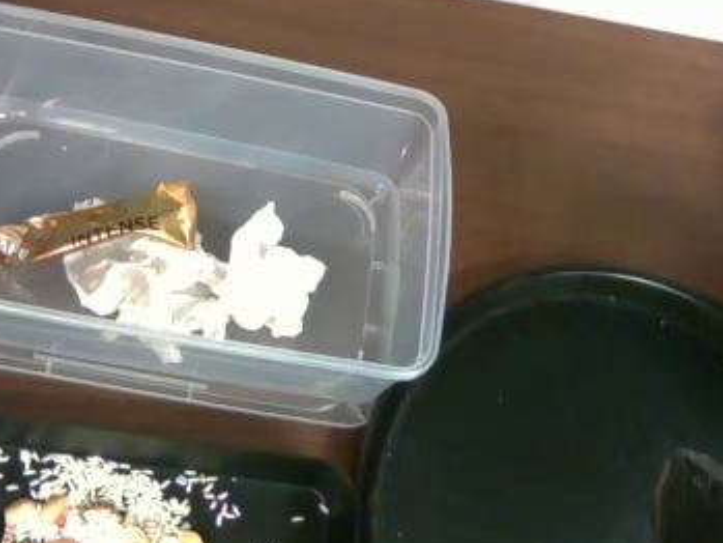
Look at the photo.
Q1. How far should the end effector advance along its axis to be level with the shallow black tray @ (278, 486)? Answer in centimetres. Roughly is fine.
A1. About 22 cm along the axis.

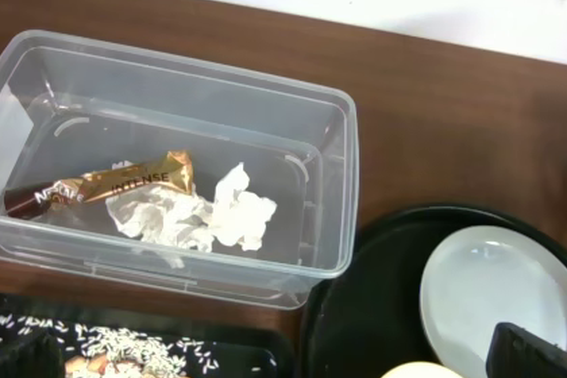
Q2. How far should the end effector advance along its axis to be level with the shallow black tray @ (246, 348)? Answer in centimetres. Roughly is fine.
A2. About 22 cm along the axis.

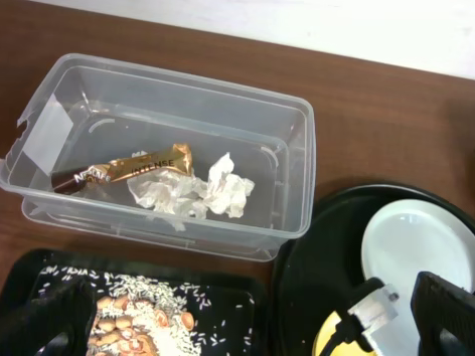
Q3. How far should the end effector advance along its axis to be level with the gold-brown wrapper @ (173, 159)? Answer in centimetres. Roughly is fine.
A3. About 30 cm along the axis.

